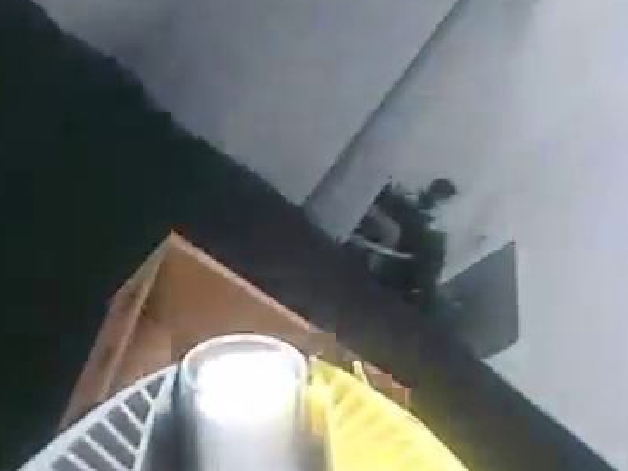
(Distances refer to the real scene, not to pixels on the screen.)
The distance from the point at x=458, y=219 to the point at x=7, y=135 is 140 cm.
The z-distance from the camera to the point at x=458, y=219 is 172 cm.
The estimated depth of the point at x=606, y=304 from the camera is 123 cm.
